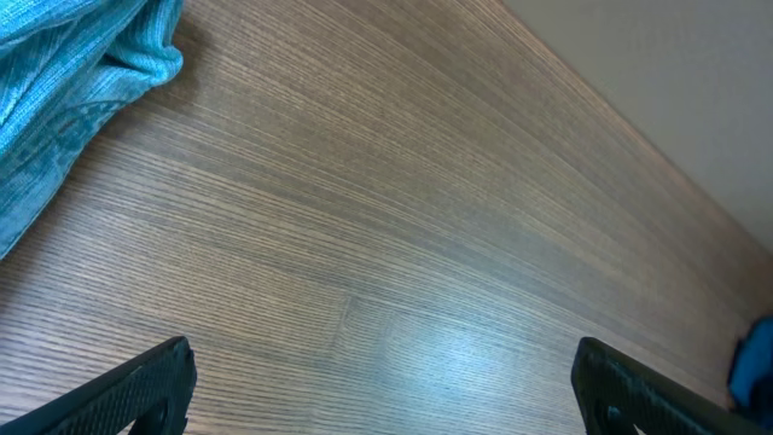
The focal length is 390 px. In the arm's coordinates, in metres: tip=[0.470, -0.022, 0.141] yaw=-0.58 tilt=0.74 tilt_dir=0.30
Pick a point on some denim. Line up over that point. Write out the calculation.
Denim: at (87, 50)
Going straight down, the gripper lands at: (253, 296)
Error right in the picture ≈ -0.078 m
Error up in the picture ≈ 0.105 m
Picture right, in the arm's axes = (cos(yaw), sin(yaw)) = (cos(-0.58), sin(-0.58)) = (0.836, -0.548)
Picture up, in the arm's axes = (-sin(yaw), cos(yaw)) = (0.548, 0.836)
Move = error right × picture right + error up × picture up = -0.078 × (0.836, -0.548) + 0.105 × (0.548, 0.836) = (-0.008, 0.131) m
Target = tip + move = (0.470, -0.022) + (-0.008, 0.131) = (0.462, 0.109) m
Distance to move = √((-0.008)² + 0.131²) = 0.131 m
Already lined up (within 0.02 m)? 0.131 ≥ 0.02, so no
